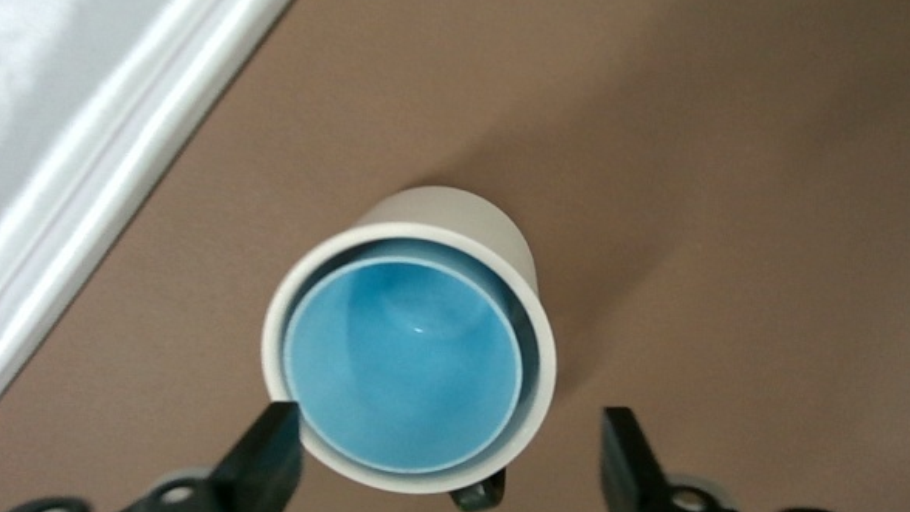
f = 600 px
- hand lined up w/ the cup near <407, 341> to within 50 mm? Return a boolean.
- True
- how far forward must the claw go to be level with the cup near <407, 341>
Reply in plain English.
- The gripper's remaining advance to be level with the cup near <407, 341> is 99 mm.
